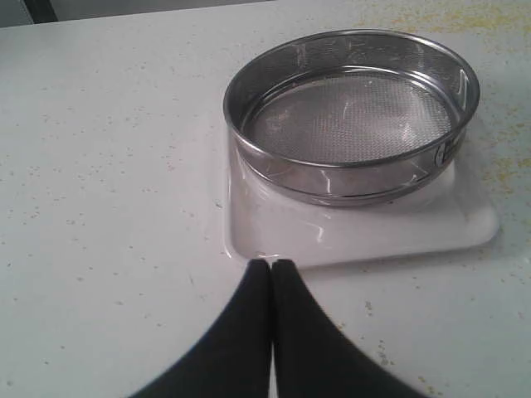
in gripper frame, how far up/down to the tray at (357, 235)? 2.8in down.
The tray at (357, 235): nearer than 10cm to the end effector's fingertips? no
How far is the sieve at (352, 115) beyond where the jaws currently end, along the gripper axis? 11.5in forward.
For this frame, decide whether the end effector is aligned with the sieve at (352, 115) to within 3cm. no
